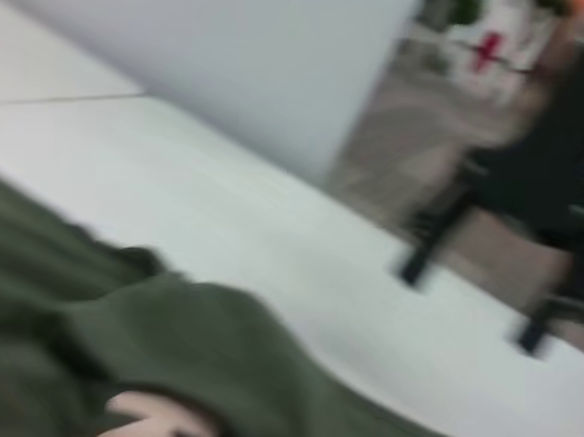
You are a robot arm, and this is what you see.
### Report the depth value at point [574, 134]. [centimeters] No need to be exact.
50

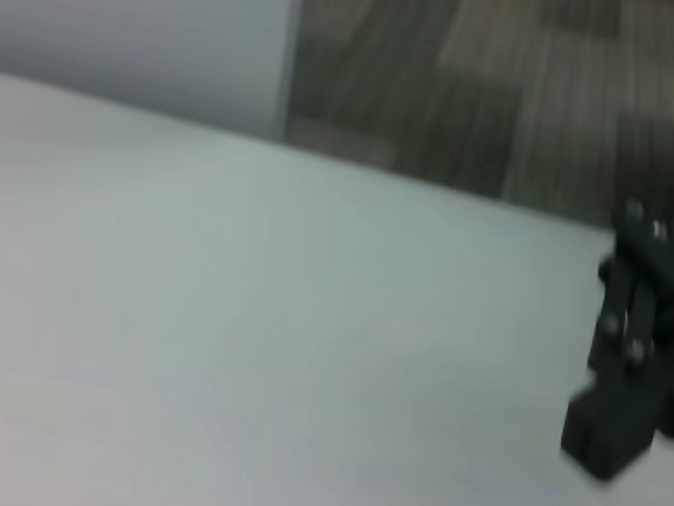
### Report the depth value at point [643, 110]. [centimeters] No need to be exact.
249

